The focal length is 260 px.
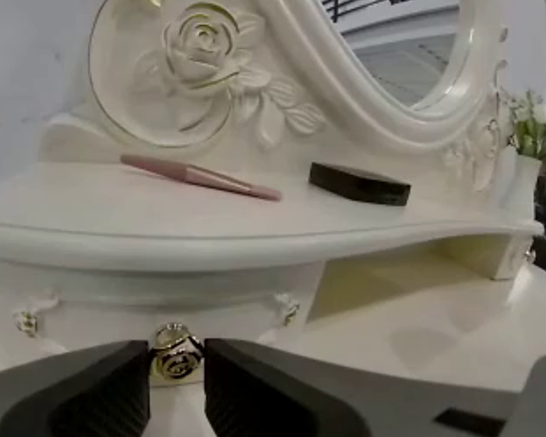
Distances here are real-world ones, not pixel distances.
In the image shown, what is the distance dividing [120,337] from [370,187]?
0.194 m

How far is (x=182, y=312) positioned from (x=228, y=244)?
51mm

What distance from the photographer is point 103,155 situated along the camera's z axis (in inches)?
6.57

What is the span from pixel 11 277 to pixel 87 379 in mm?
56

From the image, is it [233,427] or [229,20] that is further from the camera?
[229,20]

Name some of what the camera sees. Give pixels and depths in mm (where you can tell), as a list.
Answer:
- raised shelf (192,219): 102 mm
- little gold drawer knob (175,358)

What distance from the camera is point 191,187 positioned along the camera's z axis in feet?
0.496

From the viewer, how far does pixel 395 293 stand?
28.6 centimetres

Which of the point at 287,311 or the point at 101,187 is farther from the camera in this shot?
the point at 287,311

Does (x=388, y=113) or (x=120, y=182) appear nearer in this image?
(x=120, y=182)

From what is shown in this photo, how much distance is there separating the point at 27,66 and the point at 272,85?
8.51 inches

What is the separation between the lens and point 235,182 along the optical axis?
160 millimetres

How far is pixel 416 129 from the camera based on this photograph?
0.314 m

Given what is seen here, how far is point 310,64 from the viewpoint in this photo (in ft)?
0.728

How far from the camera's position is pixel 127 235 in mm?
76

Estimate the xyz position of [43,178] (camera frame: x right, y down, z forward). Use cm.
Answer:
(-12.9, -2.3, 11.3)

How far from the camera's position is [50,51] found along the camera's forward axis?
143mm

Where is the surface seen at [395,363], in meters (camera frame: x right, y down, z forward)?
(0.096, 0.105, 0.192)
